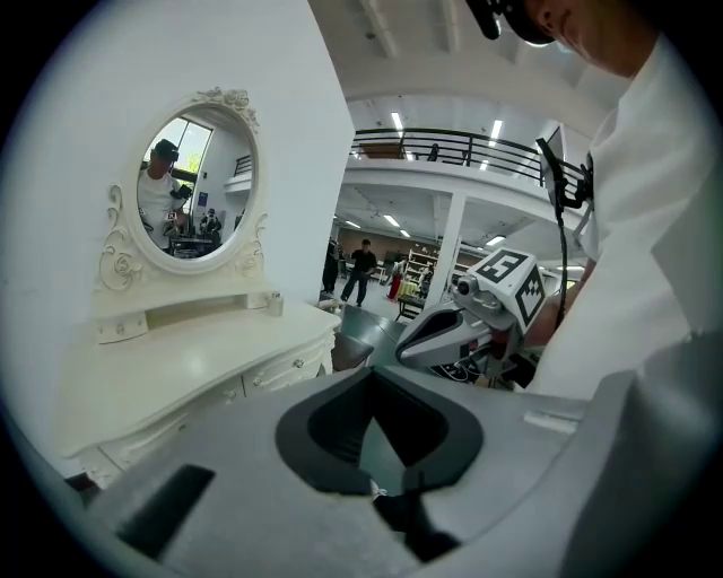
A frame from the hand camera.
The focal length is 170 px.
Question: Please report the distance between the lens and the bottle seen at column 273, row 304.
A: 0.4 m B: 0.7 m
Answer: B

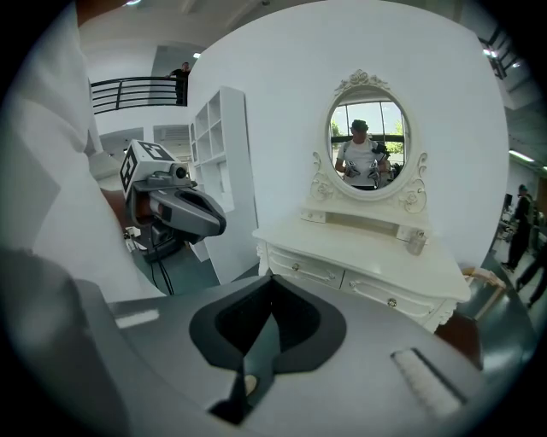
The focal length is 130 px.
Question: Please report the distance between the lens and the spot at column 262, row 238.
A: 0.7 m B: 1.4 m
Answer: A

